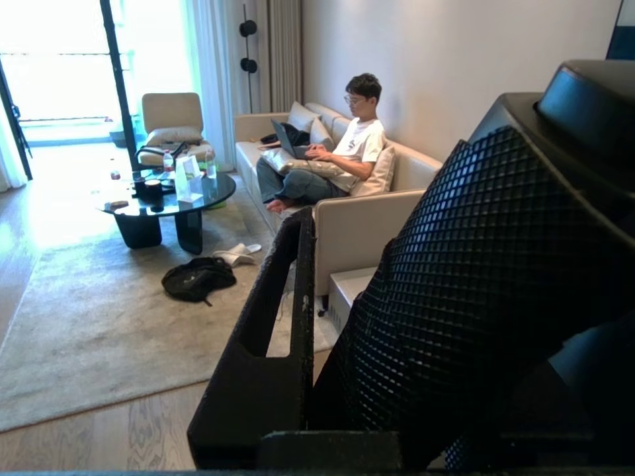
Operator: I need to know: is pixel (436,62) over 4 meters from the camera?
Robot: Nope
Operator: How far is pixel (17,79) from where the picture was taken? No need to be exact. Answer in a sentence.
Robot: The distance from the camera to pixel (17,79) is 3.7 meters.
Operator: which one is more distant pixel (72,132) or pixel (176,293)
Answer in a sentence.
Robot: Between pixel (176,293) and pixel (72,132), the one that lies farther from the camera is pixel (72,132).
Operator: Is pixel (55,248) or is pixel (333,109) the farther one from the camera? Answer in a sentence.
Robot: Of pixel (55,248) and pixel (333,109), the one with the larger depth is pixel (333,109).
